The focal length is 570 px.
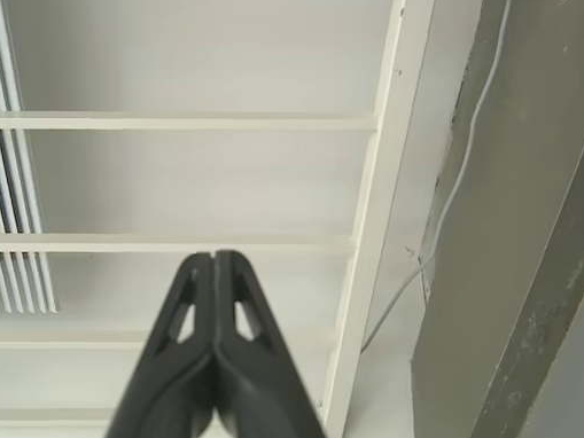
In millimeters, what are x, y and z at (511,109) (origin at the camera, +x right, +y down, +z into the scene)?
(288, -146, 808)

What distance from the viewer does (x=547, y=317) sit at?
2.583ft

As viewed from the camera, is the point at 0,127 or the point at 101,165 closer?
the point at 0,127

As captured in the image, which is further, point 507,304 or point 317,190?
point 317,190

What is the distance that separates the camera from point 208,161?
1021 mm

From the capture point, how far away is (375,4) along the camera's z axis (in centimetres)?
92.9

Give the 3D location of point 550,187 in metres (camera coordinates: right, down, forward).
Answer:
(0.301, -0.037, 0.724)

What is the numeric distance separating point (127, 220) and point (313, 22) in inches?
19.38

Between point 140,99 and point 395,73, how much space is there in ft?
1.465

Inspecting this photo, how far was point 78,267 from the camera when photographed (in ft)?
3.483

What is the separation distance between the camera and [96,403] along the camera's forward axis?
3.396ft

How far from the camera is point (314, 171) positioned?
1064 millimetres

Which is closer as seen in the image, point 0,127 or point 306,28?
point 0,127

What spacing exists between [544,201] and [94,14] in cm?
70.2

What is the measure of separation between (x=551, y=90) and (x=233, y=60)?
47.0 cm

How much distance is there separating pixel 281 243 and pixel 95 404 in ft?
1.717

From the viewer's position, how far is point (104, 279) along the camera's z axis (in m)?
1.082

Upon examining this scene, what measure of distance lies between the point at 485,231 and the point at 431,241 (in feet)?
0.645

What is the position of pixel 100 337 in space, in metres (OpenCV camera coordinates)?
(-0.319, 0.201, 0.904)

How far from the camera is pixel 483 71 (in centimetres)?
88.3

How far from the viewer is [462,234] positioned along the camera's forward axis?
94.6 centimetres
